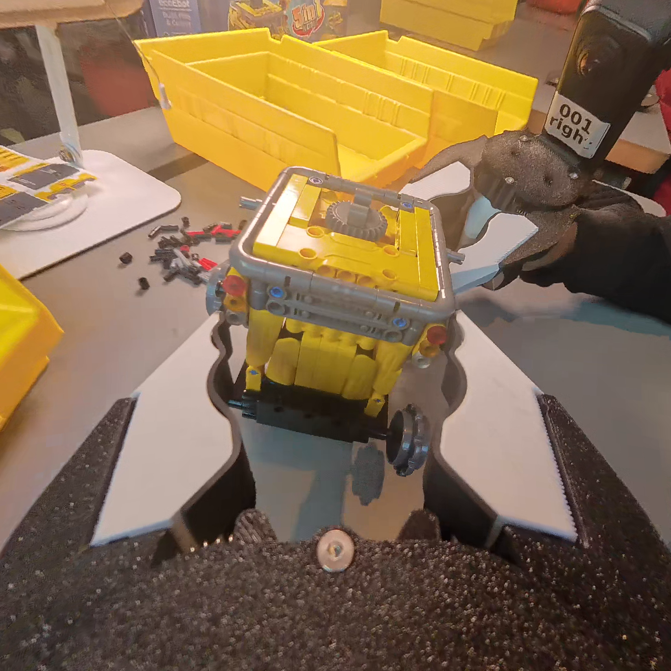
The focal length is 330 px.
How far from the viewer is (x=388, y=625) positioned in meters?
0.043

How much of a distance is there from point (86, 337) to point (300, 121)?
25.7 cm

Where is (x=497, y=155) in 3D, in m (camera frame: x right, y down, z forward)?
(0.111, -0.122, 0.222)

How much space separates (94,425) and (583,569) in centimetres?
25.6

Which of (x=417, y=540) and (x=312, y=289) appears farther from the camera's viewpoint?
(x=312, y=289)

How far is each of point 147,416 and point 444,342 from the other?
101 mm

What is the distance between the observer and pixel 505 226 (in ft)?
0.668

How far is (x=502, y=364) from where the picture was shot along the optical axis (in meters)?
0.098

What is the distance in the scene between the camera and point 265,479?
206mm

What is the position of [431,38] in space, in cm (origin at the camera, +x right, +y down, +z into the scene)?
(23.2, -71.5, 80.1)

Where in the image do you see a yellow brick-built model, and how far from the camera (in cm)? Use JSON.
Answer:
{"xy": [347, 256], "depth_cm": 12.7}

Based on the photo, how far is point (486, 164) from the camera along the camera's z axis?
0.726 feet

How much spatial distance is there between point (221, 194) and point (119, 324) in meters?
0.208

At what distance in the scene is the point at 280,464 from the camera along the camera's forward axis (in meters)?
0.212

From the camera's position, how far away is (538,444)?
0.073 metres

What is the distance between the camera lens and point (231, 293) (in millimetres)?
123

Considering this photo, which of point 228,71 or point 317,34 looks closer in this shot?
point 228,71

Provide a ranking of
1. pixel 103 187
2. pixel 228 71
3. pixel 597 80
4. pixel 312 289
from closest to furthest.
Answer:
pixel 312 289 → pixel 597 80 → pixel 103 187 → pixel 228 71
